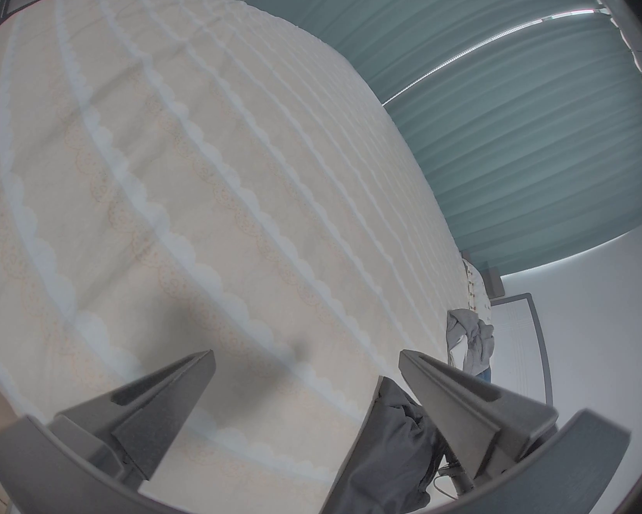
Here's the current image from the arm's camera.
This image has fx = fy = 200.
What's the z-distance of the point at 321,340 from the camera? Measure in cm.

18.8

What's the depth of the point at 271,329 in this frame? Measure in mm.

154

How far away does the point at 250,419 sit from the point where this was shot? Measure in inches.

4.6

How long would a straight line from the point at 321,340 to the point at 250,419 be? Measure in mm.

95

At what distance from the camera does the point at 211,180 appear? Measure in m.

0.149

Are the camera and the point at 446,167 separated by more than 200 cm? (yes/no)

No.

